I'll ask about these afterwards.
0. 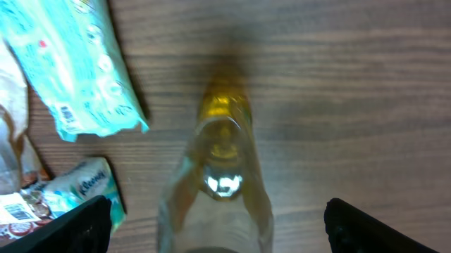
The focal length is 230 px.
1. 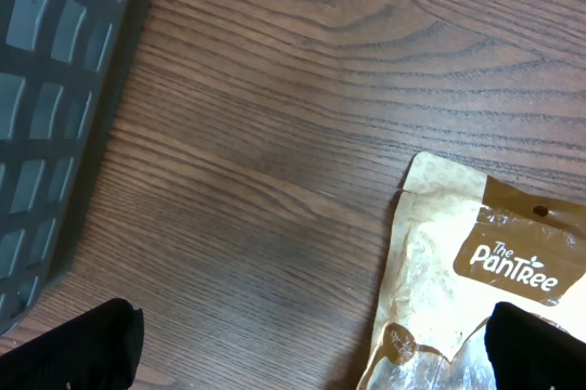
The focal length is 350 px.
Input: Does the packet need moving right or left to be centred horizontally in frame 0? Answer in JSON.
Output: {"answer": "right"}
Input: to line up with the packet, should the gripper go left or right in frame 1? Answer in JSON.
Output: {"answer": "right"}
